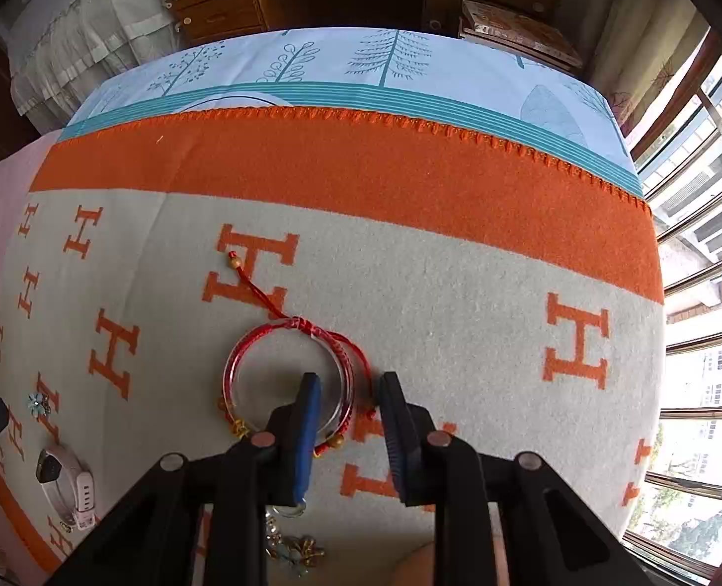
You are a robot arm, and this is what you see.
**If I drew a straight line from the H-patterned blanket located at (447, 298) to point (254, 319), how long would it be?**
91mm.

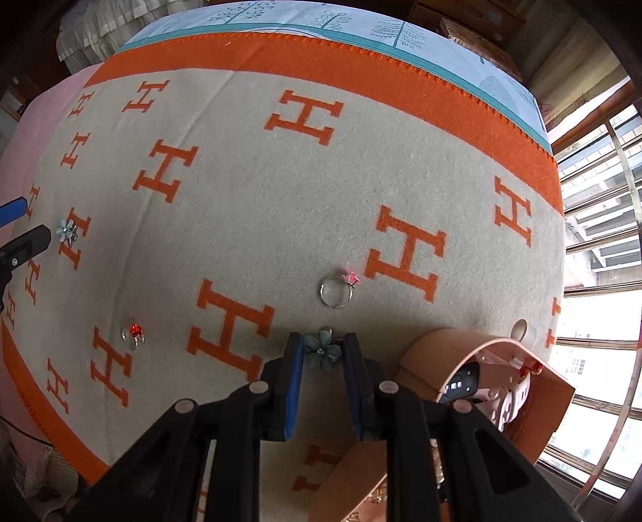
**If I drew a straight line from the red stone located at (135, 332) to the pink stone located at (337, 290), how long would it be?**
129mm.

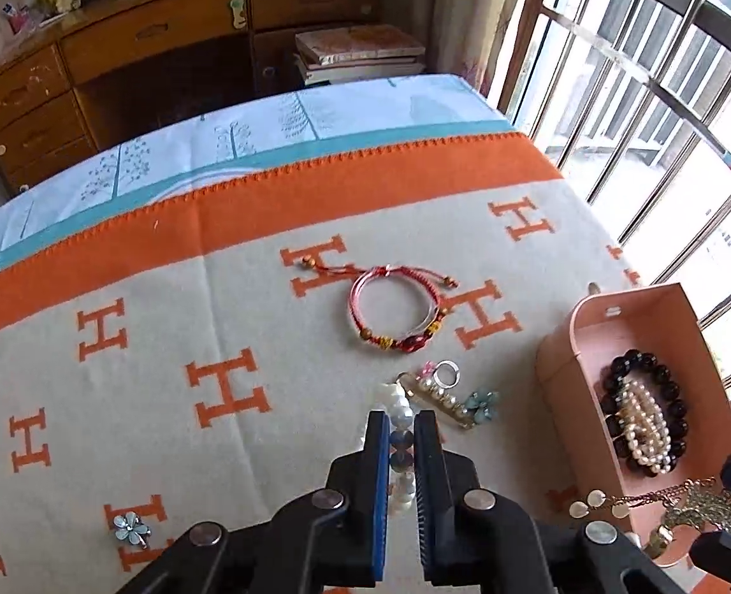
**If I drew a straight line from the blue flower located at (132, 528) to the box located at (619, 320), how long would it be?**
360mm.

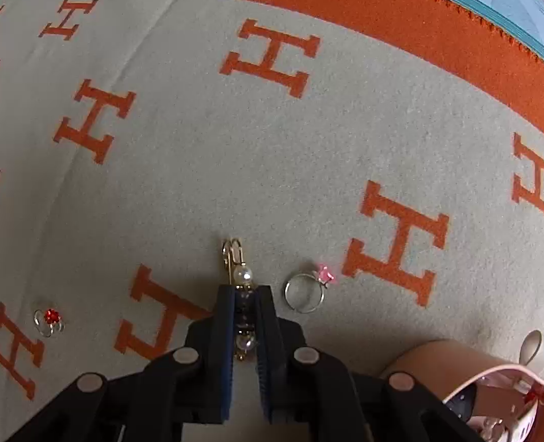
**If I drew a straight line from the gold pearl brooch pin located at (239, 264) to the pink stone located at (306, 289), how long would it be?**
31mm.

